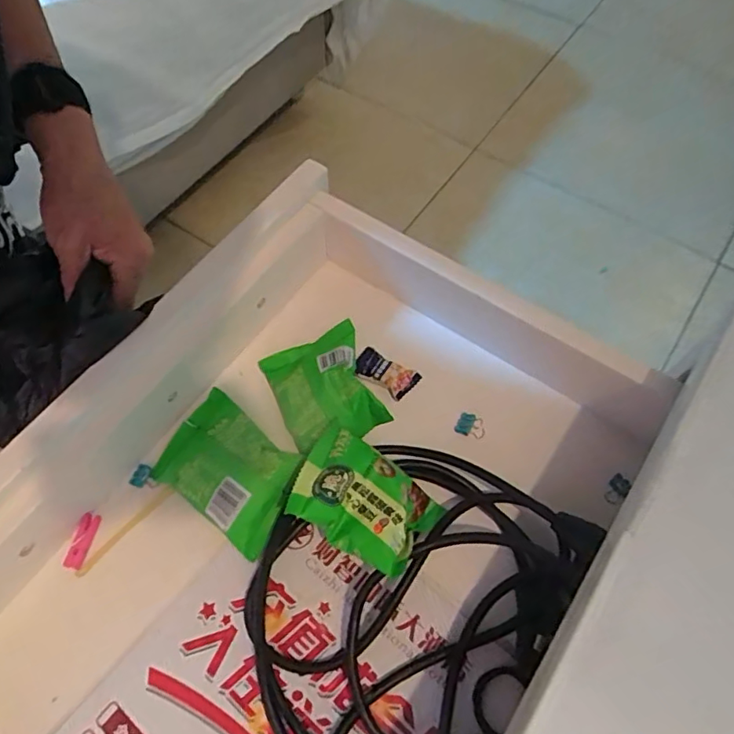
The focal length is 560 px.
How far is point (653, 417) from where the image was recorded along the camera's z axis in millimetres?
376

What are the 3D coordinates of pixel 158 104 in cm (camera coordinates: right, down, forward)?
(-31.9, -40.0, 85.3)

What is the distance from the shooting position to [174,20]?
2.630ft

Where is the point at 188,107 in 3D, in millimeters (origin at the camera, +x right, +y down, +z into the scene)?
(-299, -432, 932)

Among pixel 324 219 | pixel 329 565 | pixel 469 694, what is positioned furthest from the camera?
pixel 324 219

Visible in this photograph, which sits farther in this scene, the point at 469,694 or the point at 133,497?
the point at 133,497

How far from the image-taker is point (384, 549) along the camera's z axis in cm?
32.0

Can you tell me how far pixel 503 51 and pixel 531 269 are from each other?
1.681 ft

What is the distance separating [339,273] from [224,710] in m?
0.323

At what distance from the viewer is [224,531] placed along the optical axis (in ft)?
1.157

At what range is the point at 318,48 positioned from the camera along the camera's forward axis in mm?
1228

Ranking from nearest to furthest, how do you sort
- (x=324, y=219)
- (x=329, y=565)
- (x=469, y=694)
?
(x=469, y=694)
(x=329, y=565)
(x=324, y=219)

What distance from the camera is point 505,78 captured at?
1.299m

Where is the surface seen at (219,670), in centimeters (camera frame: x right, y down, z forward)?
(-8.8, 18.2, 32.1)

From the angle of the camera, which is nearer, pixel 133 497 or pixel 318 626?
pixel 318 626

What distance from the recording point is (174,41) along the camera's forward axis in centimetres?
81.5

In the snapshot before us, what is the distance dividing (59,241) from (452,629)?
0.348 m

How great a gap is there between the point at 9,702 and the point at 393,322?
36.2cm

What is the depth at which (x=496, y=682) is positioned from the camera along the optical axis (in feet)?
1.059

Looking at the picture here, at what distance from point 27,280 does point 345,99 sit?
1186mm

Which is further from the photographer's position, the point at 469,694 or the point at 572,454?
the point at 572,454

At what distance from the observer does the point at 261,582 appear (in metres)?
0.328

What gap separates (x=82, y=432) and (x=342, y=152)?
3.783 ft
